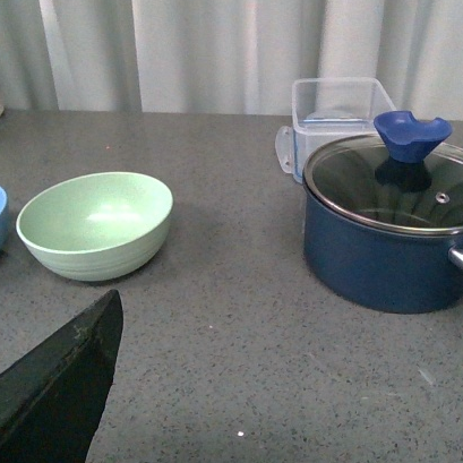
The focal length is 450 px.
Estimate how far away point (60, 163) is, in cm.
61.6
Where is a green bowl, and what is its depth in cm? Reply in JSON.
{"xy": [94, 226], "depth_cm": 45.7}
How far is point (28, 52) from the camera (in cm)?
76.3
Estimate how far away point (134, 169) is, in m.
0.599
